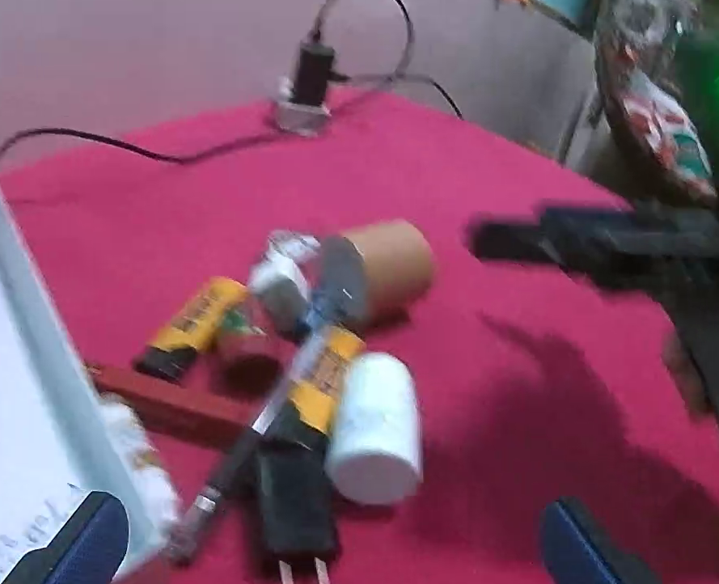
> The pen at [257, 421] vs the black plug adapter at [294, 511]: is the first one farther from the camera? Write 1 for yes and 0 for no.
1
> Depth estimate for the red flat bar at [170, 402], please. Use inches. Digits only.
8
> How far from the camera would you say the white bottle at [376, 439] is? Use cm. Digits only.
18
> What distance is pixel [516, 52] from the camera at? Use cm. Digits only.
124
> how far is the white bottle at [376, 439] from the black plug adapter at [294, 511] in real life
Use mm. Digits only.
41
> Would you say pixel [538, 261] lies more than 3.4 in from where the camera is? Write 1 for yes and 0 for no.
1
